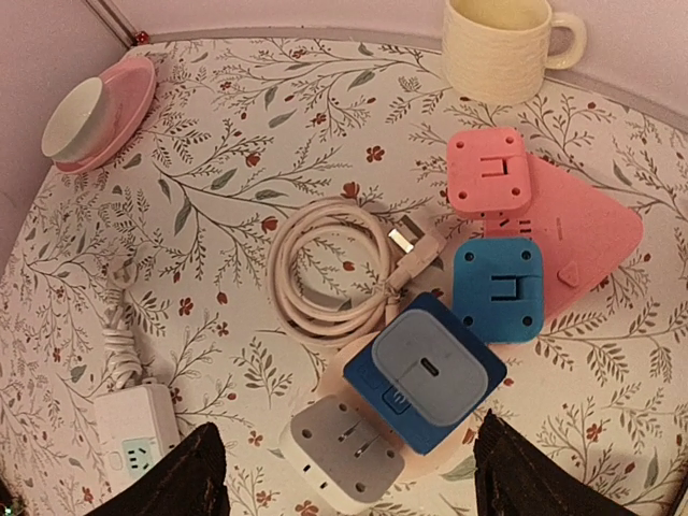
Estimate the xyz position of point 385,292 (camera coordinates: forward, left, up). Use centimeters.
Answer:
(24.6, -2.7, -2.5)

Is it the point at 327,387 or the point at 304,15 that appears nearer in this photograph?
the point at 327,387

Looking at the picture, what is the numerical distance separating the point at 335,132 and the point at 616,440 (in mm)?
346

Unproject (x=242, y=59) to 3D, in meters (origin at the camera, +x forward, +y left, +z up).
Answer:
(0.392, 0.126, 0.239)

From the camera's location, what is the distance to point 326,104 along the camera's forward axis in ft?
1.103

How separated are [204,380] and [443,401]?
0.738 feet

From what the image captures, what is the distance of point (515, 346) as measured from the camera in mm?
234

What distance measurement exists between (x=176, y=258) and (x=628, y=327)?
38.8 centimetres

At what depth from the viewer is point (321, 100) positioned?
1.112 ft

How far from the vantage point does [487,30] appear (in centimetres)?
22.4

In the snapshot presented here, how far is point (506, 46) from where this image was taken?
0.230 m

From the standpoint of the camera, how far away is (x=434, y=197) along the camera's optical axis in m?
0.282

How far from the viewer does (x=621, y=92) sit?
0.901 ft

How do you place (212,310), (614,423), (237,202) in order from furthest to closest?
(237,202) > (212,310) > (614,423)

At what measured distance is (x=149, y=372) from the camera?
0.291m

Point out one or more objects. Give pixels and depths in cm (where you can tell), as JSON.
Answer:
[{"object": "cup", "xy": [75, 113], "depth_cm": 37.0}, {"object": "pink wedge", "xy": [591, 238], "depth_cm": 20.2}, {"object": "blue adaptor", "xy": [497, 288], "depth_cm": 20.5}, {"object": "blue cube", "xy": [434, 433]}, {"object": "pink cable", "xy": [324, 270]}, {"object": "pink saucer", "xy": [124, 90], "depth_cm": 41.5}]

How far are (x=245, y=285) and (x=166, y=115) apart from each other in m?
0.260
